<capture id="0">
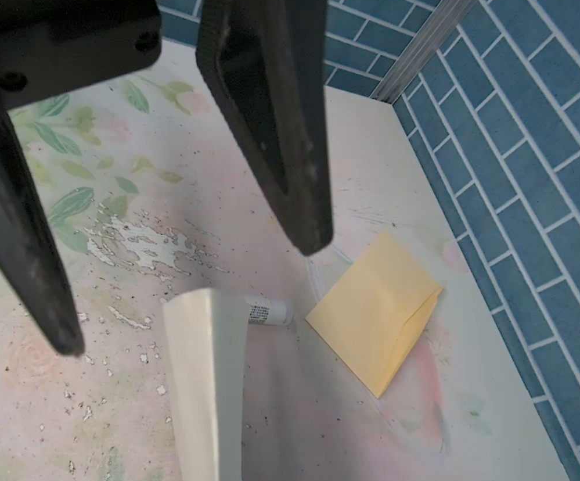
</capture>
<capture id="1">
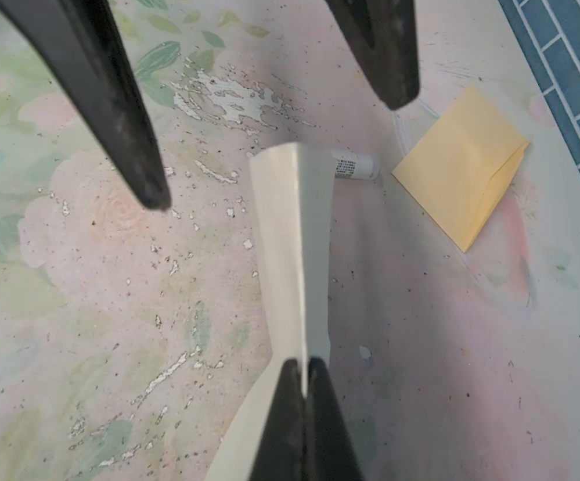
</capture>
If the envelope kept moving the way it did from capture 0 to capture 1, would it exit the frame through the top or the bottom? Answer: the top
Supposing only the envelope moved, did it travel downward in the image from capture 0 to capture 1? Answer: no
